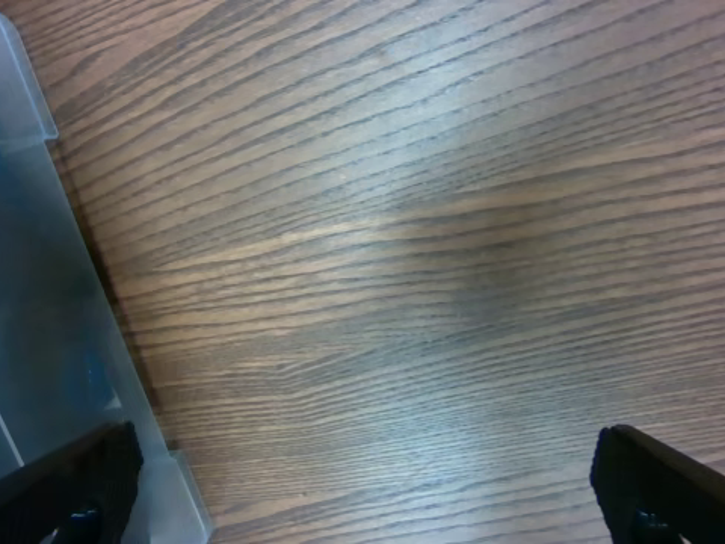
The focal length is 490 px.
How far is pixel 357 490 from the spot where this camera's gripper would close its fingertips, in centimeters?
22.9

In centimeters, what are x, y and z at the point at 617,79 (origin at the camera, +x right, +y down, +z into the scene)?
(11.4, -8.6, 21.6)

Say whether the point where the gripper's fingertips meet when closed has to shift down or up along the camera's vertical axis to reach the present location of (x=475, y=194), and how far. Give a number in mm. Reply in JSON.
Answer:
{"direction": "up", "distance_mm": 73}

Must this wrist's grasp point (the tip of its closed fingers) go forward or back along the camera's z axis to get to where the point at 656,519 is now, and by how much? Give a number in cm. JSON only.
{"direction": "back", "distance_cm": 1.7}

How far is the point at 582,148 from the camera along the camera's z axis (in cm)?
22.6

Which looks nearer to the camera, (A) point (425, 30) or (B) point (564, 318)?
(A) point (425, 30)

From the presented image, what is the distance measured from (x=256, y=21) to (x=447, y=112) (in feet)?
0.341

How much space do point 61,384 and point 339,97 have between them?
20.5cm

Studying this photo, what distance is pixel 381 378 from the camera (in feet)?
0.912

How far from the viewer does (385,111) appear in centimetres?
23.9

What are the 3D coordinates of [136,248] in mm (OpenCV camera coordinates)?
(-132, -14, 286)

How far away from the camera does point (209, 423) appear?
0.310 metres

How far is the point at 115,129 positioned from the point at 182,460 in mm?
210

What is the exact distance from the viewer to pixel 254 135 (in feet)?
0.835

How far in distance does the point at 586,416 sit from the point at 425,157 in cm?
16.2

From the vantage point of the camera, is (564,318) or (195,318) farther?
(195,318)

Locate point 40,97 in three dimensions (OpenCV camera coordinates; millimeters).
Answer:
(-179, -97, 271)

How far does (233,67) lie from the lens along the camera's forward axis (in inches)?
9.72

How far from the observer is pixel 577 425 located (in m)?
0.263

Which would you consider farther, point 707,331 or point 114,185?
point 114,185

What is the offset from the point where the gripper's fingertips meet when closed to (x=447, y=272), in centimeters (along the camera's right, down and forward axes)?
(4.4, -3.4, 15.9)

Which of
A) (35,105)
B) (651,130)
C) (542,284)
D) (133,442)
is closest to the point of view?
(133,442)

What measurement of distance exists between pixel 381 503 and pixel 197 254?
0.613ft

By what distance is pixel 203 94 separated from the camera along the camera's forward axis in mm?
254

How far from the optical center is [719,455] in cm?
25.2

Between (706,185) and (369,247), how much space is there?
0.160 metres

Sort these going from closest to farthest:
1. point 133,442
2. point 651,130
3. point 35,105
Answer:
point 133,442, point 651,130, point 35,105
